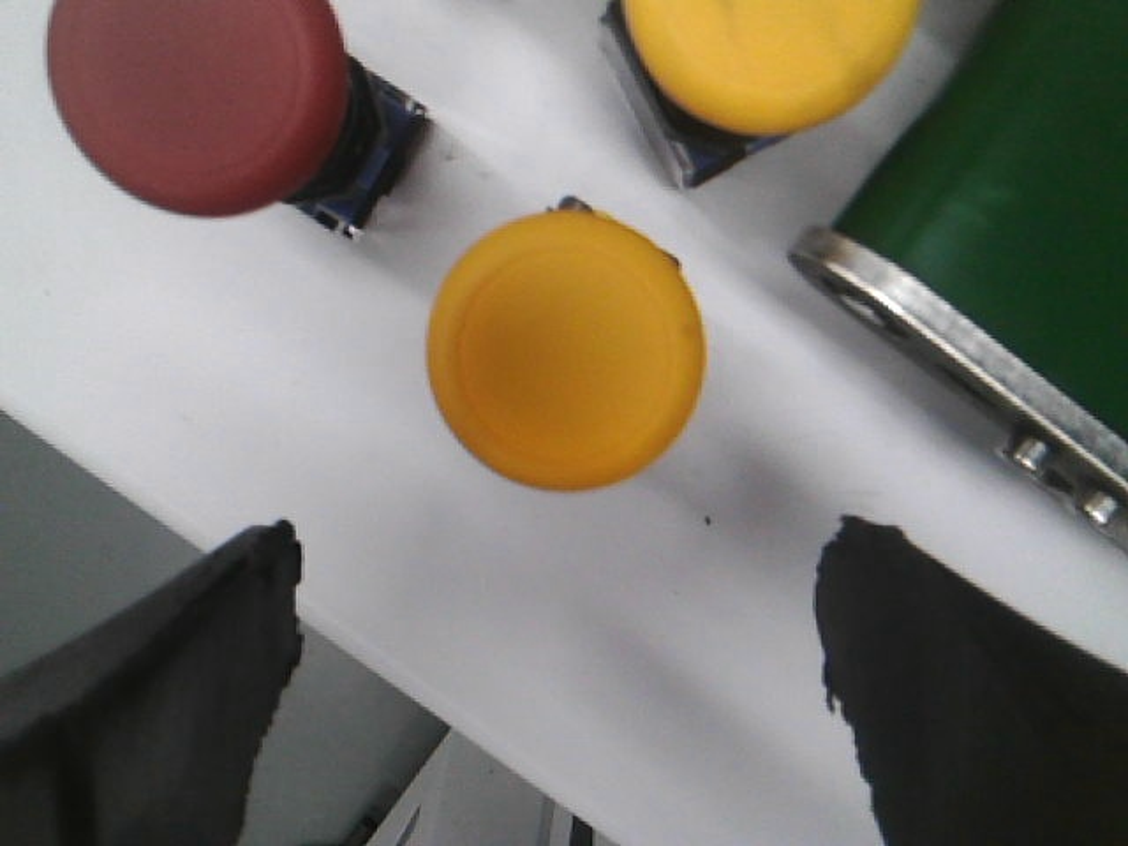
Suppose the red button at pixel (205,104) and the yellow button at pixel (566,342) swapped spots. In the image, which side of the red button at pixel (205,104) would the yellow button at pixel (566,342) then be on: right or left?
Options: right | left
left

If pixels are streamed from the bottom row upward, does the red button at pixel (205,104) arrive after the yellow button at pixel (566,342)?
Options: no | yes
yes

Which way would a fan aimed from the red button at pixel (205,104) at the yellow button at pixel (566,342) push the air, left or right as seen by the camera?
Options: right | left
right

